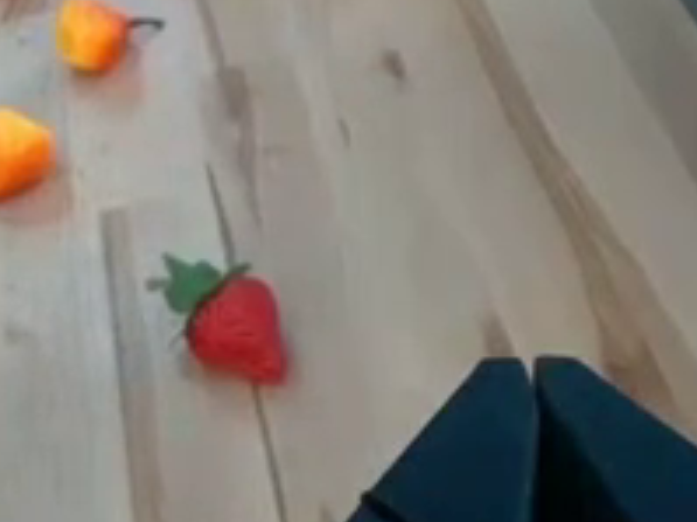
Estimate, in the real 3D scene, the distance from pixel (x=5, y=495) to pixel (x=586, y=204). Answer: Approx. 224 mm.
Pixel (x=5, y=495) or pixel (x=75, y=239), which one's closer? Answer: Pixel (x=5, y=495).
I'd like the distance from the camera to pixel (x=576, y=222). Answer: Approx. 415 mm.
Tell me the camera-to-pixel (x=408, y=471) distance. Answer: Approx. 80 mm.
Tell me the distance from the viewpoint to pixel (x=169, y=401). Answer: Approx. 388 mm.
